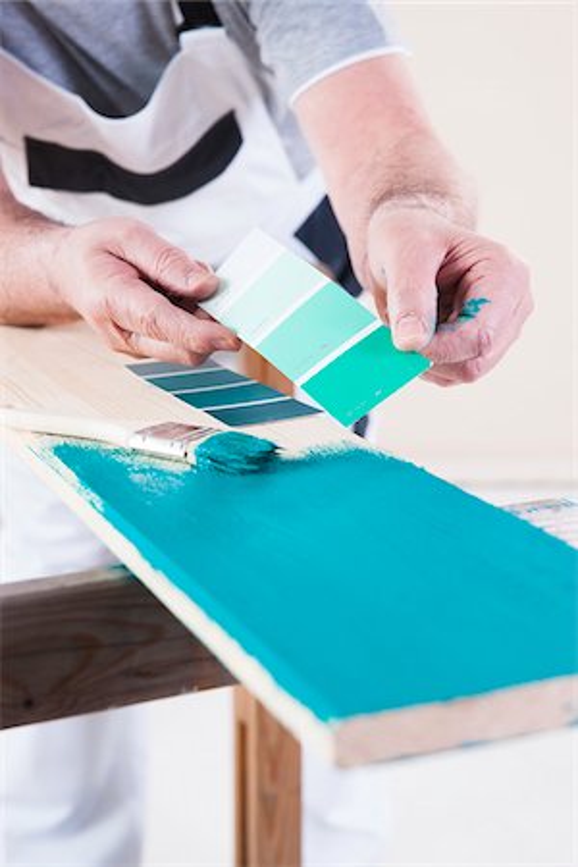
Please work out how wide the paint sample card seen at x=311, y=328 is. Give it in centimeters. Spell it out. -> Six centimetres.
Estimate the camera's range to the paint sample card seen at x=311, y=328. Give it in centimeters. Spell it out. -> One hundred sixteen centimetres.
